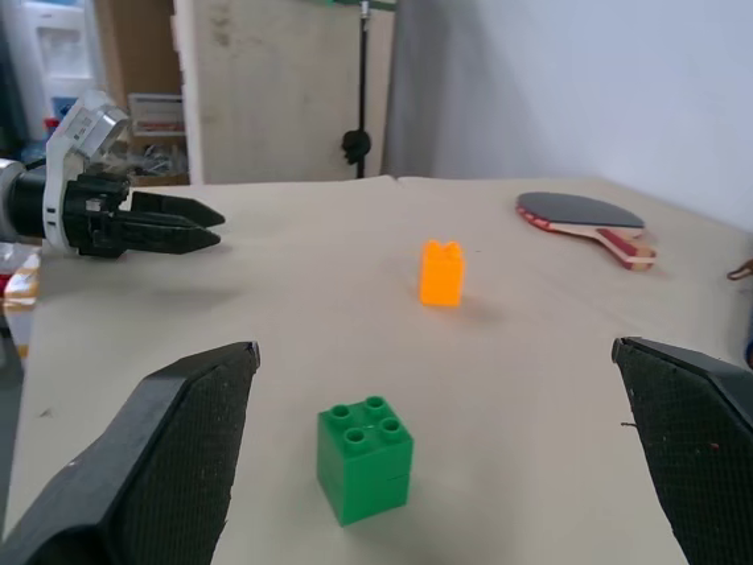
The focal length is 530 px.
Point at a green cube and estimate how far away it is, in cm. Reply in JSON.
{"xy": [366, 460], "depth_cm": 20.8}
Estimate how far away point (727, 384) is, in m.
0.07
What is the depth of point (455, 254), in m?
0.40
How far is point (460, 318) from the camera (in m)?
0.39
